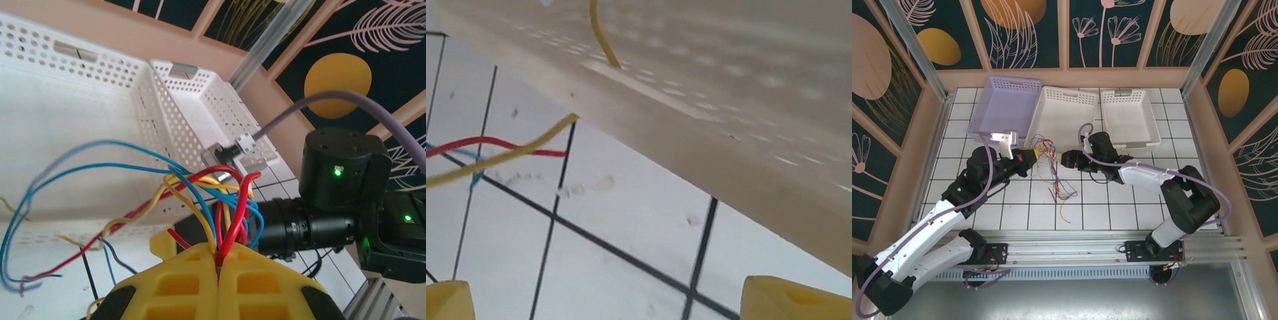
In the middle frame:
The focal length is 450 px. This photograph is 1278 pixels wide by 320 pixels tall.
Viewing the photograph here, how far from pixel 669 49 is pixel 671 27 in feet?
0.034

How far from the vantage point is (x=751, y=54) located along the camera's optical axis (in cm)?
18.7

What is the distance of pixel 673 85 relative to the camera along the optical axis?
20.8 centimetres

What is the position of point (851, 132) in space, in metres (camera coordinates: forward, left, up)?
(0.160, -0.073, 0.010)

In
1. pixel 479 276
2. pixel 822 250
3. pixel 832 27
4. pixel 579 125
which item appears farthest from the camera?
pixel 479 276

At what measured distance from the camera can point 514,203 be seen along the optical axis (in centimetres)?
28.9

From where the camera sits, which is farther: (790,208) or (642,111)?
(642,111)

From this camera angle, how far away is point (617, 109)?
4.66 inches

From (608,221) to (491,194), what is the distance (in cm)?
11.7

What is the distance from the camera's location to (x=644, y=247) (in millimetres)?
216

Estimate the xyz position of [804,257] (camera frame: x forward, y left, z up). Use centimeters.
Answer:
(16.8, -5.9, -3.5)

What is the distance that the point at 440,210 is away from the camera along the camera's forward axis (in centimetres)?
35.9

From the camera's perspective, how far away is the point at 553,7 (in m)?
0.240

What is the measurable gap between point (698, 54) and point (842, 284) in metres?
0.108

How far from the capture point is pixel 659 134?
0.110 m

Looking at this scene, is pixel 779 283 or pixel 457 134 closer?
pixel 779 283

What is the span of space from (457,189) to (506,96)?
9.3 cm

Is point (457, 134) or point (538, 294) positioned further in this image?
point (457, 134)

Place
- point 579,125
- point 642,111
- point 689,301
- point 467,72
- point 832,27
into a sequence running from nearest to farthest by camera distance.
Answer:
point 642,111
point 832,27
point 689,301
point 579,125
point 467,72

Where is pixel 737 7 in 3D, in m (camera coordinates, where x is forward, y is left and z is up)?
(0.192, -0.042, 0.065)

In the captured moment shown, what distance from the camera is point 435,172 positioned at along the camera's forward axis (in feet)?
1.217

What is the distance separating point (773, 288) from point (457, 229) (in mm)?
302
